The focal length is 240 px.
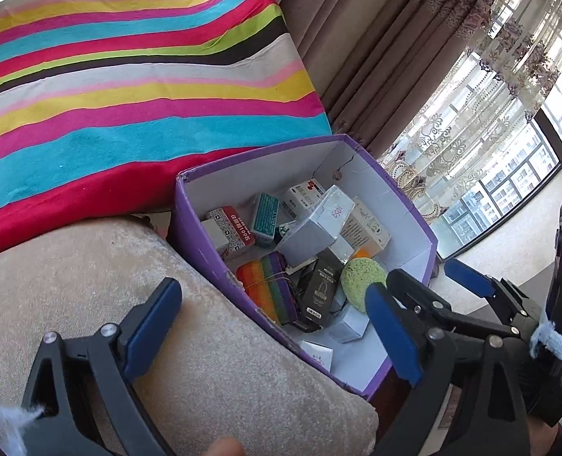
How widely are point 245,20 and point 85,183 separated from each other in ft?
1.397

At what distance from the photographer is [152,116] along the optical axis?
0.690ft

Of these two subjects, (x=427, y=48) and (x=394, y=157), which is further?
(x=394, y=157)

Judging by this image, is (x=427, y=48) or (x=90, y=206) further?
(x=427, y=48)

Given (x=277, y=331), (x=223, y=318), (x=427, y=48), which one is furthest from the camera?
(x=427, y=48)

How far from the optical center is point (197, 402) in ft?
0.249

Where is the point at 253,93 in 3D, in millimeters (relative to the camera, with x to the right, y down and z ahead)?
(-42, -211, 333)

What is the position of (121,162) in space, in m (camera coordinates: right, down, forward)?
(-0.132, -0.053, 0.162)

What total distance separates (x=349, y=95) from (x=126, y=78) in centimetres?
83.3

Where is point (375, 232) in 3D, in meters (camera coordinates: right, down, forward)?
(0.151, 0.008, 0.363)

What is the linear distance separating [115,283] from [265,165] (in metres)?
0.217

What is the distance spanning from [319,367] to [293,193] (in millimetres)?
249

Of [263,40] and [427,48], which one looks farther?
[427,48]

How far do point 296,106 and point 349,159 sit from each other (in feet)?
0.409

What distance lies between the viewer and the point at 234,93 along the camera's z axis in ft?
1.015

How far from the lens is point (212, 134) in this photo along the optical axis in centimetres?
23.4

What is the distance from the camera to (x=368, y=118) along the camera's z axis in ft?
2.702

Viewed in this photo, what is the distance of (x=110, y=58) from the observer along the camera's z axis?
23.6 cm

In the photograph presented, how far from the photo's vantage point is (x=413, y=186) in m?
0.915

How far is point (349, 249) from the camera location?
34.4 centimetres

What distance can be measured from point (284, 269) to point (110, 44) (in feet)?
1.597

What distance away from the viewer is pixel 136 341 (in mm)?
65

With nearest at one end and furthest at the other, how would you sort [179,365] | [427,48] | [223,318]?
[179,365] < [223,318] < [427,48]
